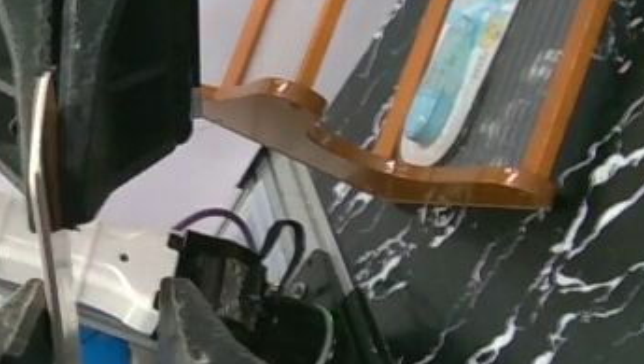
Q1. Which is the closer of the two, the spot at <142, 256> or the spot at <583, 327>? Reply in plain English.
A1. The spot at <583, 327> is closer.

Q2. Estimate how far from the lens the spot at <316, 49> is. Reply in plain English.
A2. Roughly 46.8 centimeters from the viewpoint.

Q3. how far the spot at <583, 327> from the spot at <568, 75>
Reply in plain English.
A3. ~14.5 centimeters

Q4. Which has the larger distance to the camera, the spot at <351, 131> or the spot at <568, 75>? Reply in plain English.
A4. The spot at <351, 131>, by depth.

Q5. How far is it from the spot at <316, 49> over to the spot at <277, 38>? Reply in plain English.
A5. Approximately 7.5 centimeters.

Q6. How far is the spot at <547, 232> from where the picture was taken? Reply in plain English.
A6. 49.9 centimeters or so.

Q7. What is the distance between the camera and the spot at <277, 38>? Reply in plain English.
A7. It's roughly 53.5 centimeters from the lens.

